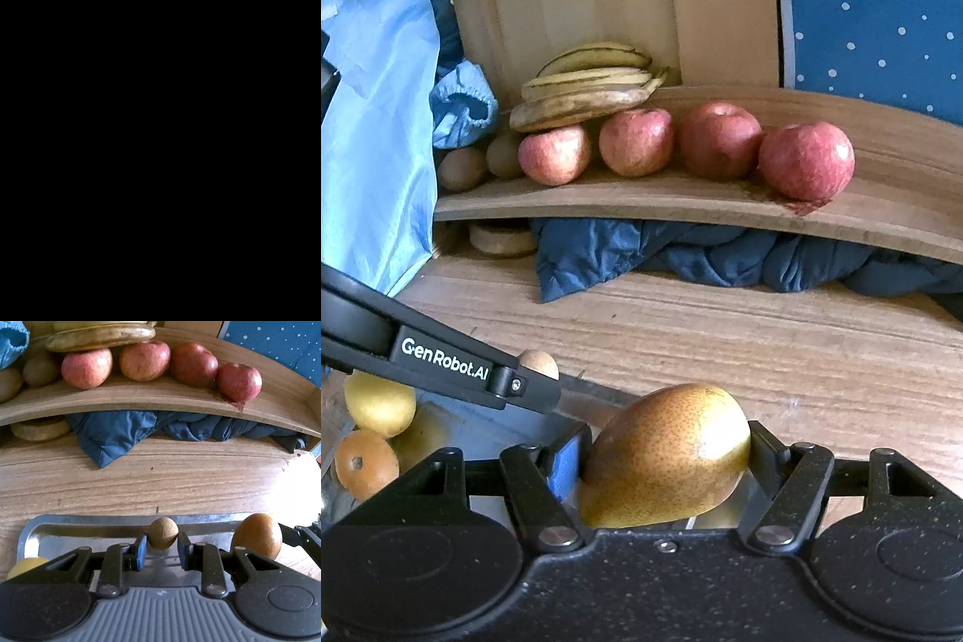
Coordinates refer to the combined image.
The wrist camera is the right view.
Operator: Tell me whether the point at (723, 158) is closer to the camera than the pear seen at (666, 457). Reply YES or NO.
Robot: NO
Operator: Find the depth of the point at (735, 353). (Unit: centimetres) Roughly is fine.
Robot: It's about 24 centimetres away.
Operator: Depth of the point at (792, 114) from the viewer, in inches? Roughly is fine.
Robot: Its depth is about 10 inches.
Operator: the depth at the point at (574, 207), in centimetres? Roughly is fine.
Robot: It's about 29 centimetres away.
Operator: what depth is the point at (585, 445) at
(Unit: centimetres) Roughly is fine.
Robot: It's roughly 13 centimetres from the lens.
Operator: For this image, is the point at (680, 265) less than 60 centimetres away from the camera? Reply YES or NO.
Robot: YES
